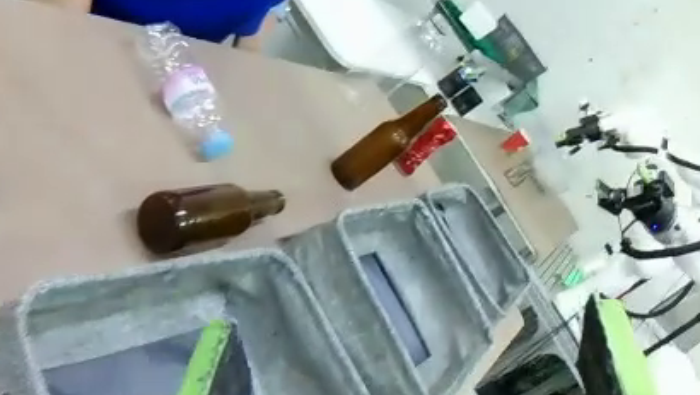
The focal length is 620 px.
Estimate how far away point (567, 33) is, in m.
3.23
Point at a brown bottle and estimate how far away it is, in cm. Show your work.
Location: (395, 135)
Opposite edges: (337, 180), (445, 99)
Size in pixels = √((445 − 337)² + (180 − 99)²) = 135 px
Physical size ≈ 19.3 cm
Distance from the camera = focal length × physical size ÷ size in pixels = 620 × 19.3 ÷ 135 = 88.6 cm
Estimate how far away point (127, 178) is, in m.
0.56
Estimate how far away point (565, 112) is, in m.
3.28
